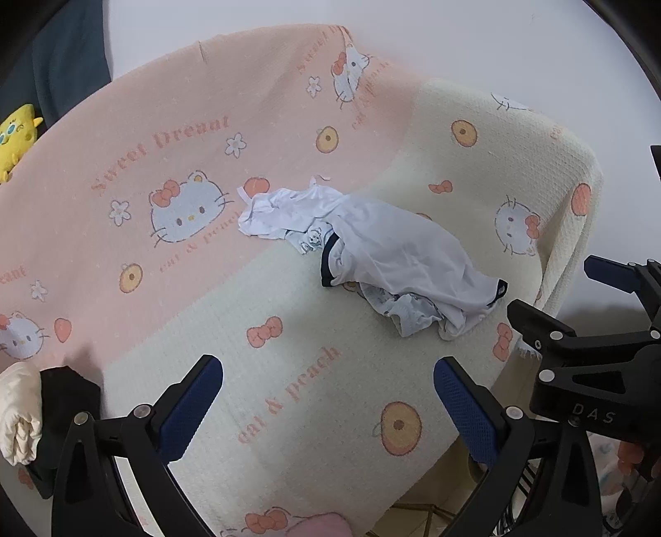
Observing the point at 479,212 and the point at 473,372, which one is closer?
the point at 473,372

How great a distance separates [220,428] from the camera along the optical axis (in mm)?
281

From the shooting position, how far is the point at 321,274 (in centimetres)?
40.0

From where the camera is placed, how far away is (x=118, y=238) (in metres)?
0.427

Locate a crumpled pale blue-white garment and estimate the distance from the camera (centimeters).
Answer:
(372, 251), 35.5 centimeters

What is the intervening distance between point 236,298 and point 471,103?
0.586 meters

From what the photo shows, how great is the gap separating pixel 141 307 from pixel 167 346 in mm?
132

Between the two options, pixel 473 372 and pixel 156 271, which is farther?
pixel 156 271

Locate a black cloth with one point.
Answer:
(62, 396)

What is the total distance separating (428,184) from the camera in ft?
1.637

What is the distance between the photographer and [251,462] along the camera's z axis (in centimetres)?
25.1

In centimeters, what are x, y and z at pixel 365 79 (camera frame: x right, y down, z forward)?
(9.5, -49.4, 48.3)

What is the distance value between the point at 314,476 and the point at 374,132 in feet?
2.265

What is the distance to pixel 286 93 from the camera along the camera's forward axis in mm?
485

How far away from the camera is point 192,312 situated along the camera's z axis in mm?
406

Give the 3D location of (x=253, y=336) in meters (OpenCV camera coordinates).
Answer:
(-0.110, 0.085, 0.365)

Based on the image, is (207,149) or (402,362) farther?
(207,149)

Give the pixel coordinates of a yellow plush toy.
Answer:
(16, 135)

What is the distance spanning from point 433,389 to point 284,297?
26.1 cm

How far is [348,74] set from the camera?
0.488m
